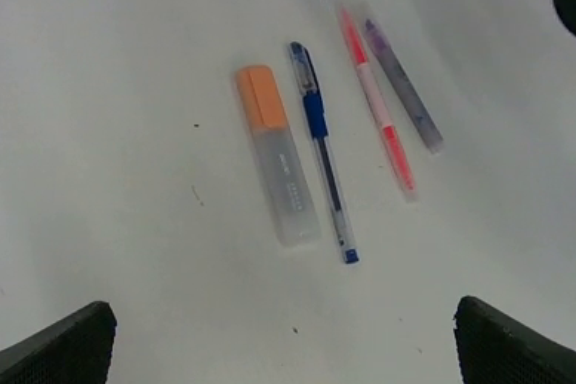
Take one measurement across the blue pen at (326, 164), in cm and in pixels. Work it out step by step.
Real size ≈ 15.1 cm
Edge pixels: (298, 43), (350, 262)
Size in pixels = √((350 − 298)² + (262 − 43)²) = 225 px
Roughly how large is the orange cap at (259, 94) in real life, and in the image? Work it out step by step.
Real size ≈ 4.3 cm
Edge pixels: (250, 65), (270, 129)
Size in pixels = √((270 − 250)² + (129 − 65)²) = 67 px
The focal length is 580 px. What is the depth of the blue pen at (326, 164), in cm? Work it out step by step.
Depth = focal length × real size / size in pixels = 580 × 15.1 / 225 = 38.9 cm
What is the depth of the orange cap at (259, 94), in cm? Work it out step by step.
Depth = focal length × real size / size in pixels = 580 × 4.3 / 67 = 37.2 cm
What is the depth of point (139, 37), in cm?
35.9
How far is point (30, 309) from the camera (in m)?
0.30
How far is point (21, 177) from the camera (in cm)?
31.6
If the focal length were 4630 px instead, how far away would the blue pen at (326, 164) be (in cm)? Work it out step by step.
Depth = focal length × real size / size in pixels = 4630 × 15.1 / 225 = 310.7 cm
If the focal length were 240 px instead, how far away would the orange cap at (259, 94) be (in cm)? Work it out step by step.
Depth = focal length × real size / size in pixels = 240 × 4.3 / 67 = 15.4 cm
